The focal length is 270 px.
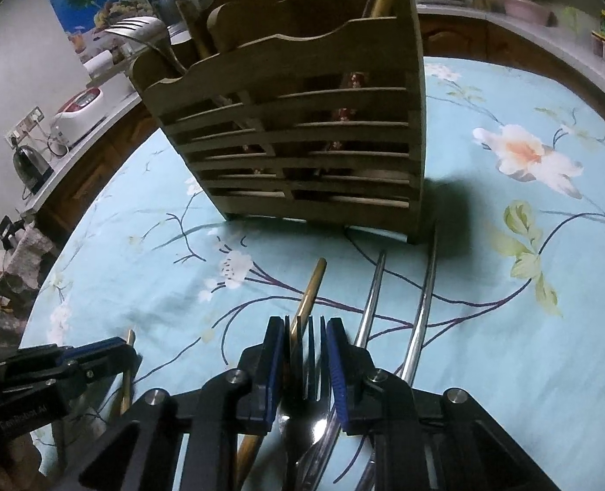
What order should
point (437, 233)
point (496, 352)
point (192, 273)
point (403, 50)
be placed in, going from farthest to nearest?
point (192, 273)
point (437, 233)
point (496, 352)
point (403, 50)

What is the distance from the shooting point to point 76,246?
26.9 cm

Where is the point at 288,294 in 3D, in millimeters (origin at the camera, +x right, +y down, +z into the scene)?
(-7, 26, 138)

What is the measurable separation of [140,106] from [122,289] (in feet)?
3.456

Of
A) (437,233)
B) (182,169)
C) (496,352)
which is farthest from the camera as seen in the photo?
(182,169)

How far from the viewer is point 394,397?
0.066m

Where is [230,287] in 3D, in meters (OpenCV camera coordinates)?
(-0.042, 0.025, 0.151)

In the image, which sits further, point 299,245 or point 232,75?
point 299,245

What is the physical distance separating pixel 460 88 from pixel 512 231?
0.213m

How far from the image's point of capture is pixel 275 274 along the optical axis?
14.8cm

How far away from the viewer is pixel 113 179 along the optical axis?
35.6cm

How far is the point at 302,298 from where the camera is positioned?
13.4cm

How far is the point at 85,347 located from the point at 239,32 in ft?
0.601

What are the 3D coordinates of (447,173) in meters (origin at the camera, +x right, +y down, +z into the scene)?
(0.098, -0.049, 0.157)

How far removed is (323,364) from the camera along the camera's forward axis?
0.364 feet

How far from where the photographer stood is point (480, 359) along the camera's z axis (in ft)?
0.295

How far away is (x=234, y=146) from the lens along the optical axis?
13.3cm

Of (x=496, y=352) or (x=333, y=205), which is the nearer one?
(x=496, y=352)

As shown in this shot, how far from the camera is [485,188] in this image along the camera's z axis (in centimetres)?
14.1

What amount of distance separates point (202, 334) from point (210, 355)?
14 millimetres

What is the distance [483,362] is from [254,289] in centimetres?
12.3

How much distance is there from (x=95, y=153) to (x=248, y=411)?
1.053 meters

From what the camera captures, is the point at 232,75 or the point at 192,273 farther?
the point at 192,273
